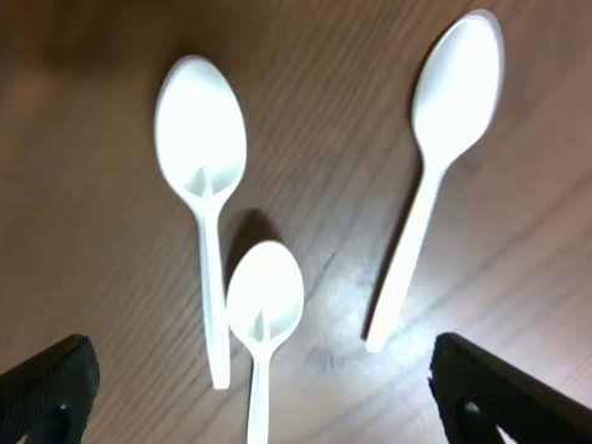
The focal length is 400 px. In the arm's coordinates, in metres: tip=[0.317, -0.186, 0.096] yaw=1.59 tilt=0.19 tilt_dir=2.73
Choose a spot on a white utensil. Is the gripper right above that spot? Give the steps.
White utensil: at (267, 283)
Going straight down, the gripper lands at: (240, 238)
Error right in the picture: about 0.012 m
Error up in the picture: about -0.021 m
Picture right, in the arm's axes = (cos(yaw), sin(yaw)) = (cos(1.59), sin(1.59)) = (-0.019, 1.000)
Picture up, in the arm's axes = (-sin(yaw), cos(yaw)) = (-1.000, -0.019)
Move = error right * picture right + error up * picture up = 0.012 * (-0.019, 1.000) + (-0.021) * (-1.000, -0.019) = (0.021, 0.012) m
New position = tip + move = (0.317, -0.186) + (0.021, 0.012) = (0.338, -0.174) m
Distance to move = sqrt(0.021^2 + 0.012^2) = 0.024 m
Lined up (within 0.02 m)? 0.024 >= 0.02, so no
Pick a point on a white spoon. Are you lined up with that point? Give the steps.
White spoon: at (459, 88)
Going straight down, the gripper lands at: (240, 238)
Error right in the picture: about 0.095 m
Error up in the picture: about 0.069 m
Picture right, in the arm's axes = (cos(yaw), sin(yaw)) = (cos(1.59), sin(1.59)) = (-0.019, 1.000)
Picture up, in the arm's axes = (-sin(yaw), cos(yaw)) = (-1.000, -0.019)
Move = error right * picture right + error up * picture up = 0.095 * (-0.019, 1.000) + 0.069 * (-1.000, -0.019) = (-0.071, 0.094) m
New position = tip + move = (0.317, -0.186) + (-0.071, 0.094) = (0.246, -0.092) m
Distance to move = sqrt((-0.071)^2 + 0.094^2) = 0.118 m
Lined up (within 0.02 m)? 0.118 >= 0.02, so no
